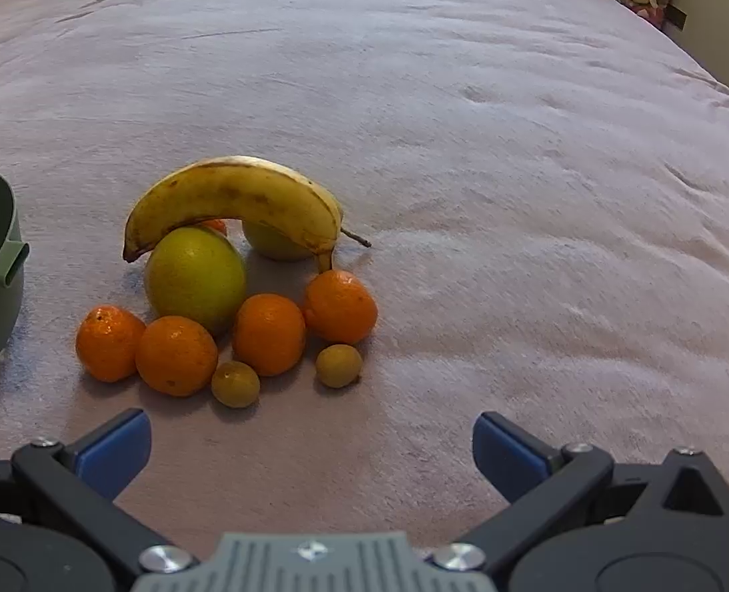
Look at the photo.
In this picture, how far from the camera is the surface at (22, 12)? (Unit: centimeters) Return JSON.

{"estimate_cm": 83.7}

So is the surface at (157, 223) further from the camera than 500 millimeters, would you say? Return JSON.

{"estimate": false}

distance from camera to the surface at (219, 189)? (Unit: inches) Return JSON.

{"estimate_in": 11.0}

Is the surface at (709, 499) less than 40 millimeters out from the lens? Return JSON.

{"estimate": false}

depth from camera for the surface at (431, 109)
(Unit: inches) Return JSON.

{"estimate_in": 20.0}

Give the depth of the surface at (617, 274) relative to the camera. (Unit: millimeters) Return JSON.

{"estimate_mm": 362}

